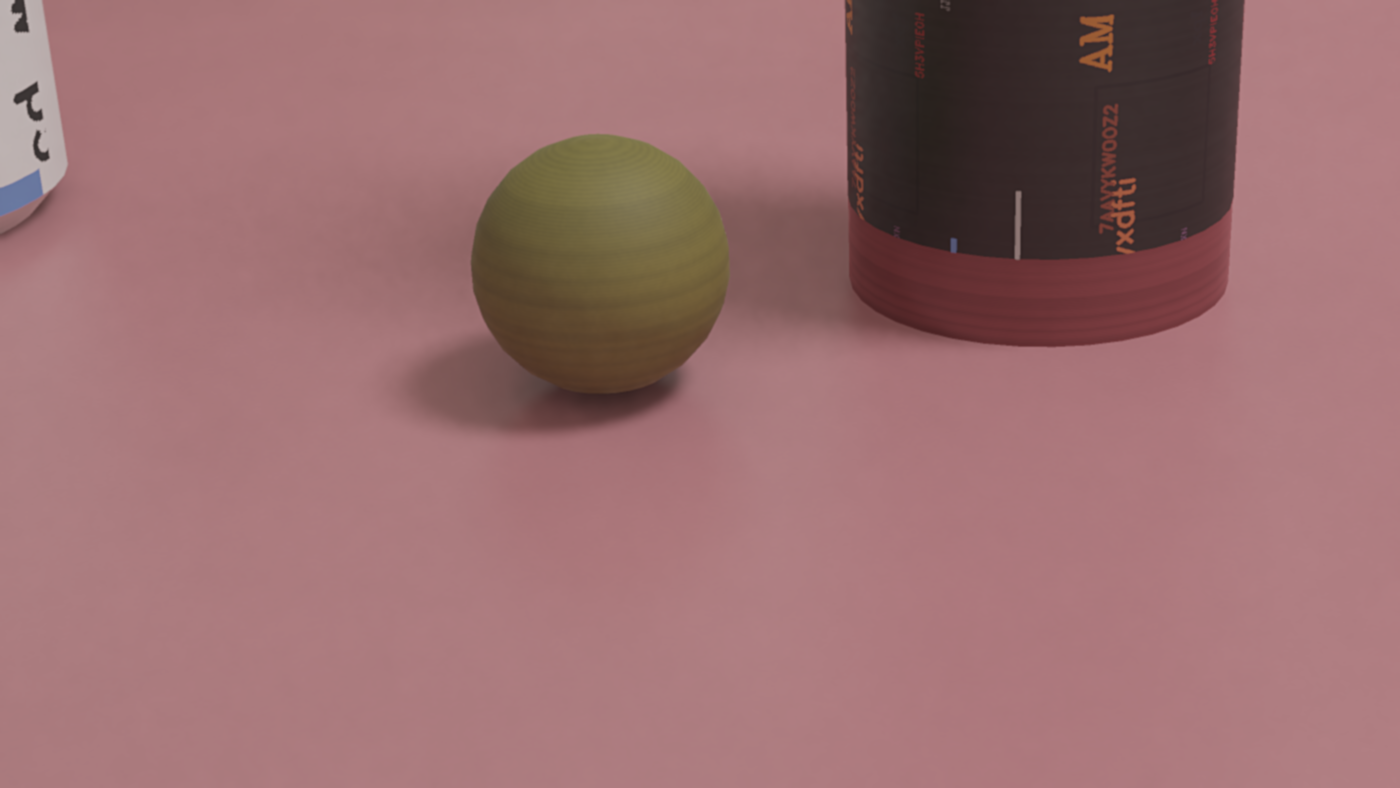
1. What's the distance to the ball at (600, 263) from the camera position?
(A) 19.7 centimetres
(B) 34.2 centimetres
B
2. Is pixel (526, 258) less than 20 centimetres away from where the picture was taken?
(A) No
(B) Yes
A
3. Quick one: depth of pixel (218, 483)?
(A) 34.3 centimetres
(B) 69.6 centimetres
A
4. Less than 20 centimetres between the lens and pixel (631, 251)?
(A) Yes
(B) No
B
